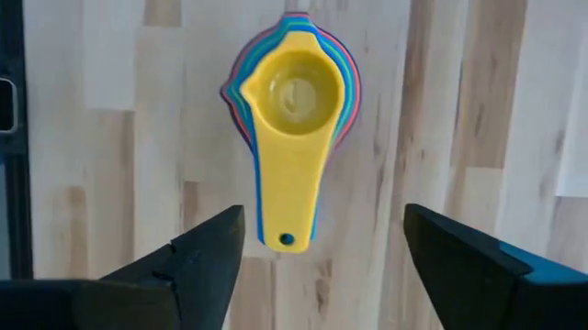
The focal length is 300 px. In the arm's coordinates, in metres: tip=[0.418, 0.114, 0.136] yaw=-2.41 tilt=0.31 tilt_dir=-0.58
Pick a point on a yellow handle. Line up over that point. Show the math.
Yellow handle: pixel (287, 206)
Where the gripper would land: (325, 177)
Gap right in the image ~ -0.024 m
Gap up in the image ~ -0.011 m
Image right, in the arm's axes = (cos(yaw), sin(yaw)) = (cos(-2.41), sin(-2.41)) = (-0.744, -0.668)
Image up, in the arm's axes = (-sin(yaw), cos(yaw)) = (0.668, -0.744)
Move = gap right * image right + gap up * image up = -0.024 * (-0.744, -0.668) + (-0.011) * (0.668, -0.744) = (0.011, 0.024) m
Target = tip + move = (0.418, 0.114) + (0.011, 0.024) = (0.429, 0.138) m
Length of the move = sqrt(0.011**2 + 0.024**2) = 0.026 m
Already lined up (within 0.02 m)? 0.026 >= 0.02, so no
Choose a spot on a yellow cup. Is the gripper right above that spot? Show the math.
Yellow cup: pixel (293, 92)
Where the gripper would land: (325, 177)
Gap right in the image ~ -0.020 m
Gap up in the image ~ 0.060 m
Image right, in the arm's axes = (cos(yaw), sin(yaw)) = (cos(-2.41), sin(-2.41)) = (-0.744, -0.668)
Image up, in the arm's axes = (-sin(yaw), cos(yaw)) = (0.668, -0.744)
Move = gap right * image right + gap up * image up = -0.020 * (-0.744, -0.668) + 0.060 * (0.668, -0.744) = (0.055, -0.031) m
Target = tip + move = (0.418, 0.114) + (0.055, -0.031) = (0.473, 0.083) m
Length of the move = sqrt(0.055**2 + (-0.031)**2) = 0.063 m
Lined up (within 0.02 m)? 0.063 >= 0.02, so no
